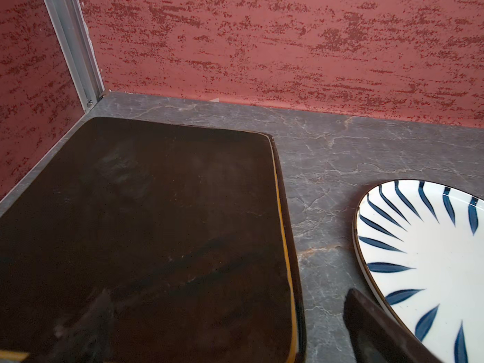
[request] fingertips—the round plate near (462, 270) distance, in cm?
[reply] Around 25.0 cm
